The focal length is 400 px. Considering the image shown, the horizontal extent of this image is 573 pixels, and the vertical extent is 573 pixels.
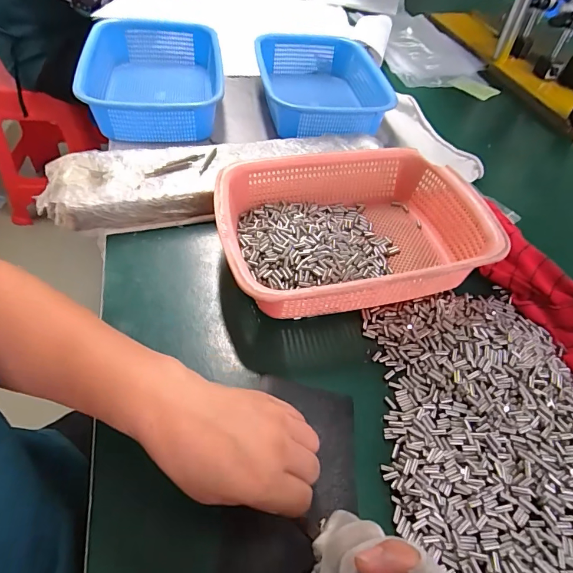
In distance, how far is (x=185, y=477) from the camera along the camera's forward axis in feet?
0.849

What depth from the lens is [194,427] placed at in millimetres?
259

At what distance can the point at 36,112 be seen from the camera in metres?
1.182

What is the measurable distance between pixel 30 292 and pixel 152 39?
59.0cm

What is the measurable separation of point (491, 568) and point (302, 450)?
16.6 cm

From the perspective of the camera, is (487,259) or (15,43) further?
(15,43)

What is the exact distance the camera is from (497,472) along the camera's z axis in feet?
1.109

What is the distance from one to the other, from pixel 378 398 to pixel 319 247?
172 millimetres

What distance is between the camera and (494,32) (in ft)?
3.273

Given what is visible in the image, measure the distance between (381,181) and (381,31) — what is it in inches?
22.38

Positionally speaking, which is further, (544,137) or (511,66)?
(511,66)

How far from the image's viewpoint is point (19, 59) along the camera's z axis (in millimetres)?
1095

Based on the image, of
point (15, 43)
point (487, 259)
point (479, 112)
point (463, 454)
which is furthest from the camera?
point (15, 43)

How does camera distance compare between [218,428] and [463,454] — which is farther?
[463,454]

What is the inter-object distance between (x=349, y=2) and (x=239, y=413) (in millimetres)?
1207

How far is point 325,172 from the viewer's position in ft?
1.695

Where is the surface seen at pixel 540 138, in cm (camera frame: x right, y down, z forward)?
(48.4, -28.3, 76.1)

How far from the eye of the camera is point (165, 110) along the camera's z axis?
55.5 centimetres

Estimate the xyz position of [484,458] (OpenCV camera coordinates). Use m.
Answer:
(0.172, 0.149, 0.345)

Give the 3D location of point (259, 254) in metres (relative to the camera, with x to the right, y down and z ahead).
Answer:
(-0.030, -0.035, 0.446)

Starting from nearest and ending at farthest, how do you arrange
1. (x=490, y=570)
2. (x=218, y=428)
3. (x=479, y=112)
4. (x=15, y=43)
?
(x=218, y=428) < (x=490, y=570) < (x=479, y=112) < (x=15, y=43)

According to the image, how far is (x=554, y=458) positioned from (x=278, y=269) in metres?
0.304

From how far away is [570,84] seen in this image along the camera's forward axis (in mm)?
841
